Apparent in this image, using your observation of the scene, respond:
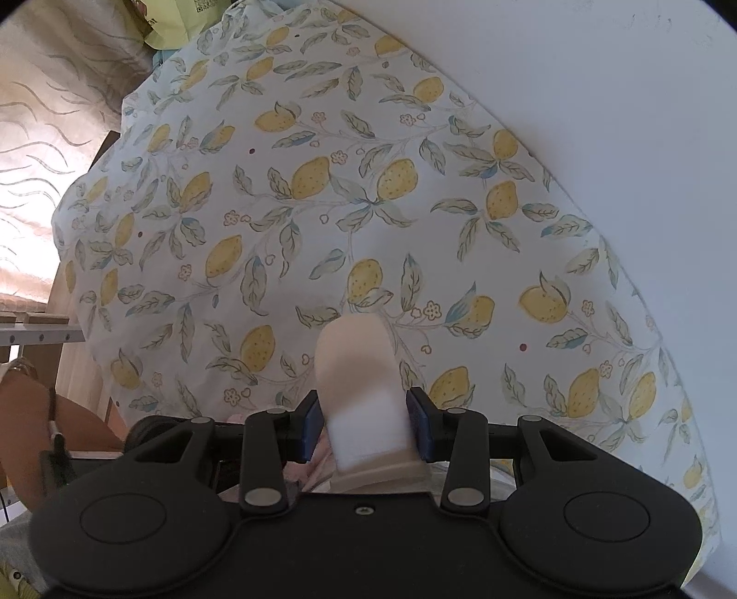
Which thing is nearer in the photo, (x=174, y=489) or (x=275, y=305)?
(x=174, y=489)

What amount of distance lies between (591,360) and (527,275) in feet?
0.310

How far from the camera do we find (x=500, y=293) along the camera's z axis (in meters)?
0.260

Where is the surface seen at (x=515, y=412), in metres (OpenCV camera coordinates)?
(0.121, 0.076, 0.251)

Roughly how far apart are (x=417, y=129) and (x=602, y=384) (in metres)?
0.284

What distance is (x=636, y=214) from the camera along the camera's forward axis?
20.1 centimetres

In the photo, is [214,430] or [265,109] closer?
[214,430]

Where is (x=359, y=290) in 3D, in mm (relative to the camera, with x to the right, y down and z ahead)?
(-4, -22, 269)

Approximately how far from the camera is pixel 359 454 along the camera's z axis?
106 millimetres

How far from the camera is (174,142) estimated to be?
1.000ft

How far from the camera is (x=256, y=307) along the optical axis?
0.276 m

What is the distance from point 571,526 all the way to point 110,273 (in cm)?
40.4

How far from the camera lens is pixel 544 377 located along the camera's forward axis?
0.823 ft

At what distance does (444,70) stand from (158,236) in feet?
1.111

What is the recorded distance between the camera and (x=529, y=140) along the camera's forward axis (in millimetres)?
263

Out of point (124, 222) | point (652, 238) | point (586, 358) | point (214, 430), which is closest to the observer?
point (214, 430)

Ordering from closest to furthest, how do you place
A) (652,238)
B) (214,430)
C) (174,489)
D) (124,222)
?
(174,489) → (214,430) → (652,238) → (124,222)

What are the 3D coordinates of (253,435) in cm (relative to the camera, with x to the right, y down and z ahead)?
(-2.8, 2.9, 7.8)

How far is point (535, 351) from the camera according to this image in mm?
253

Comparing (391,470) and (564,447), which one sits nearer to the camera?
(564,447)

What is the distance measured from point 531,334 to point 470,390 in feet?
0.222

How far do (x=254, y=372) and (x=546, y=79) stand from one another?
335 millimetres

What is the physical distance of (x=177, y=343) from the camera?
0.279 meters
